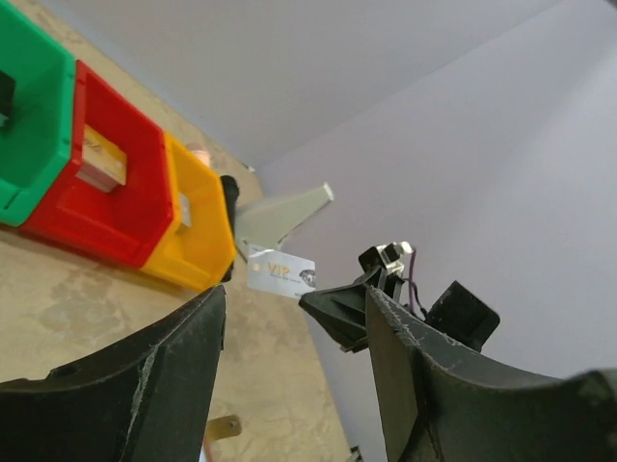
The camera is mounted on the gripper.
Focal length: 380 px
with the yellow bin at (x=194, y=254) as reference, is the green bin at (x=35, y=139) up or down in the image up
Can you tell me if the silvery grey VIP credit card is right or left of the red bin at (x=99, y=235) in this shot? right
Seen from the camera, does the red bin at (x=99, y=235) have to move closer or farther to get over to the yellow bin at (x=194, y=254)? farther
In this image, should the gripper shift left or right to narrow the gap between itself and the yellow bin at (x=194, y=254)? left
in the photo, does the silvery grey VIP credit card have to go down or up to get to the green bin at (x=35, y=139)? up
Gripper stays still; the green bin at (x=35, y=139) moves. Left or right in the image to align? right
